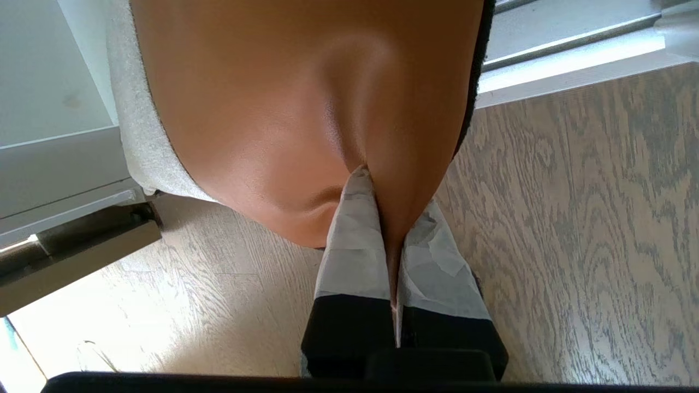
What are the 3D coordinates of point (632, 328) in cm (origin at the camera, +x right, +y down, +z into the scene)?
(29.8, 13.8, 36.7)

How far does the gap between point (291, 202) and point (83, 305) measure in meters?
1.387

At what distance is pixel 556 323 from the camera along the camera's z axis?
0.405 m

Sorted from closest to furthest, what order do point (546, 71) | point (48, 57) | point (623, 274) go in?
point (546, 71)
point (623, 274)
point (48, 57)

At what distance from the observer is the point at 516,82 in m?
0.289

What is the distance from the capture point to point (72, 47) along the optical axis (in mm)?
515

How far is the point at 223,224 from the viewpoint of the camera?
0.644 m

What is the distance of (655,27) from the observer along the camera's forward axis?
23.6 cm

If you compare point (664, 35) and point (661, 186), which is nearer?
point (664, 35)

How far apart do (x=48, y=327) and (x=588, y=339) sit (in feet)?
6.466

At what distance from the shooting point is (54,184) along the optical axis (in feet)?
1.655

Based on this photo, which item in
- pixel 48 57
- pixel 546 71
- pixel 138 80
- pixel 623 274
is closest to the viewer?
pixel 138 80

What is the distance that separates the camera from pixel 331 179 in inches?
5.85

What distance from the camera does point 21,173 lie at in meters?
0.476

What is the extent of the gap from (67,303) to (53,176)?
104.7cm

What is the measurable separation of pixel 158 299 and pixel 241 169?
2.850 feet

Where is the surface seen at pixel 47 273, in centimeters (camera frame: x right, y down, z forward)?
(-50.2, 12.4, 57.8)

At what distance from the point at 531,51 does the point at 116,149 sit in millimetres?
604

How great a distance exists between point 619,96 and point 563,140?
54 millimetres

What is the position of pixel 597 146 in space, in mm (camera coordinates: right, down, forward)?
(224, -47, 315)

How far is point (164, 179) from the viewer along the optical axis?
26.1 centimetres

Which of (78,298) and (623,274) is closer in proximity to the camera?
(623,274)

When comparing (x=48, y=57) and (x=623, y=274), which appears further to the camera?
(x=48, y=57)
